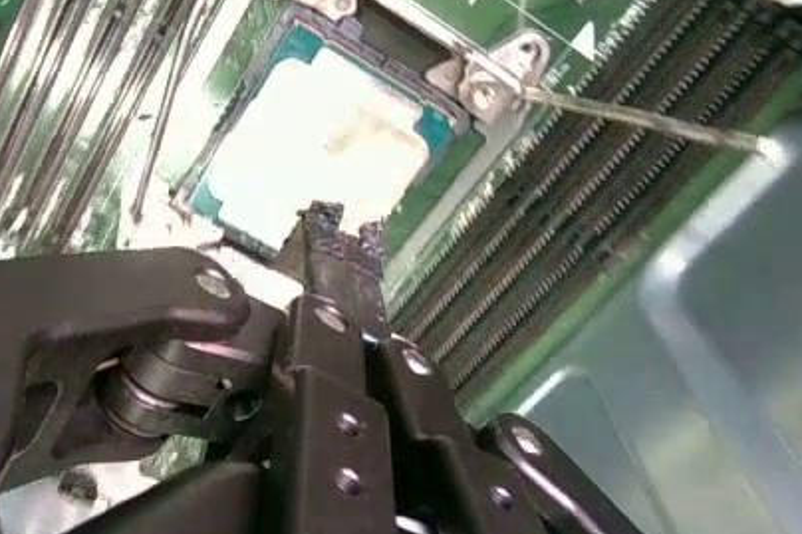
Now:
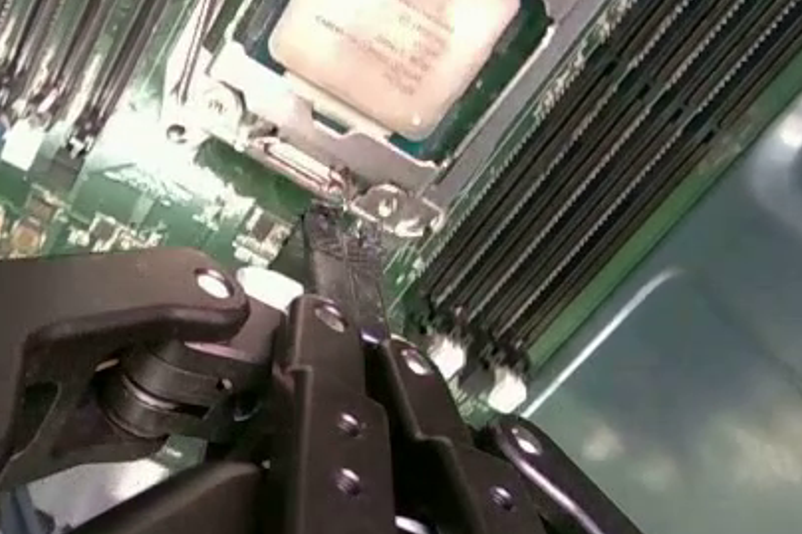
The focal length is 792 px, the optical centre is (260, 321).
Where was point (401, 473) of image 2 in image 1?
on the gripper
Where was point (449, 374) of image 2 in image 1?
hidden
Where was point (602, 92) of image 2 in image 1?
[509, 216]
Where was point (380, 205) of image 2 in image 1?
hidden
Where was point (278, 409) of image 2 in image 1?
on the gripper
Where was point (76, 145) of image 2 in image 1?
hidden
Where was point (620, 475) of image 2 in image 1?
out of view
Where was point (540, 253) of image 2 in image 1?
[459, 347]
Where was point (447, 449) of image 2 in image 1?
on the gripper
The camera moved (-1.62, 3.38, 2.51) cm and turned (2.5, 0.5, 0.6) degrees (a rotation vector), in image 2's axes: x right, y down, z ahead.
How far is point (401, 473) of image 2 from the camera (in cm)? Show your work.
Same point in image 1: it moves with the camera, so can't triangulate
Estimated depth ≈ 10.7 cm
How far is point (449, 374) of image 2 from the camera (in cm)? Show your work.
Same point in image 1: hidden, so can't triangulate
Estimated depth ≈ 20.0 cm
